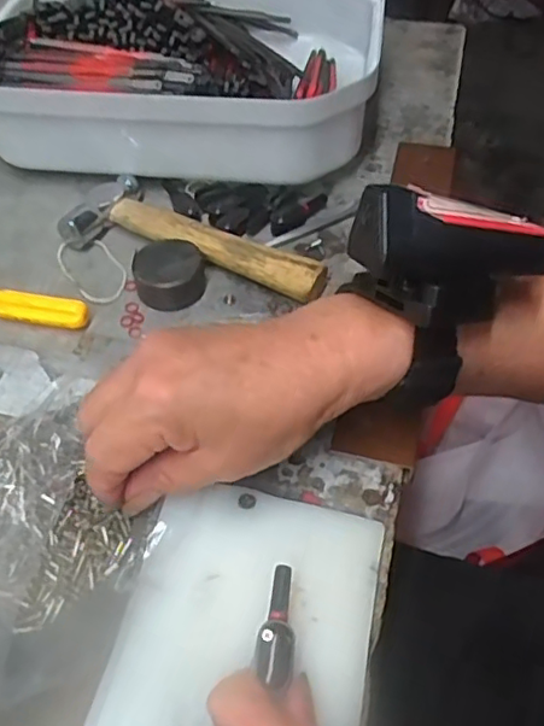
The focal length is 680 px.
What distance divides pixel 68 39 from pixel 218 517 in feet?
1.162

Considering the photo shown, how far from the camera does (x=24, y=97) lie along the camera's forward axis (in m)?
0.394

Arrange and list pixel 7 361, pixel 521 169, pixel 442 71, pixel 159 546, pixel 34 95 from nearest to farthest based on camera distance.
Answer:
pixel 159 546 < pixel 7 361 < pixel 34 95 < pixel 442 71 < pixel 521 169

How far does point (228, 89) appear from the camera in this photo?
1.567ft

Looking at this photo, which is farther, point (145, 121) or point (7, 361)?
point (145, 121)

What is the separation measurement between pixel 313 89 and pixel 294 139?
0.137 meters

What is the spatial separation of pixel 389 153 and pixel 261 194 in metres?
0.103

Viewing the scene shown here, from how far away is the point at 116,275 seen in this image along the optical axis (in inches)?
15.60

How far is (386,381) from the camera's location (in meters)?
0.266

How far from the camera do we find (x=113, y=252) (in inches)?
16.14

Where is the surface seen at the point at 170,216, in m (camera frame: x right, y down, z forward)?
(-0.060, -0.086, 0.403)

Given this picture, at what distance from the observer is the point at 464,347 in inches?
10.78

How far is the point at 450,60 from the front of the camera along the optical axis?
562mm

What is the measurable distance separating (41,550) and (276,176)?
26.1 centimetres

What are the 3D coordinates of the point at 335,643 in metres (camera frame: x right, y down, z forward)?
(0.024, 0.104, 0.252)

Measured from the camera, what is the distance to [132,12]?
0.455 meters

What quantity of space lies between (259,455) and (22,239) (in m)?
0.241

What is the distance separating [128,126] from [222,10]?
0.195 meters

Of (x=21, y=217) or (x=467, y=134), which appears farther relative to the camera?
(x=467, y=134)

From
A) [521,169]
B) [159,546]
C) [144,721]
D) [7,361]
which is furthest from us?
[521,169]

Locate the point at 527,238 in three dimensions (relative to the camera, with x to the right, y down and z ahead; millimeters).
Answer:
(94, -46, 253)

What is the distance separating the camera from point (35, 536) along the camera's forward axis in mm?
279
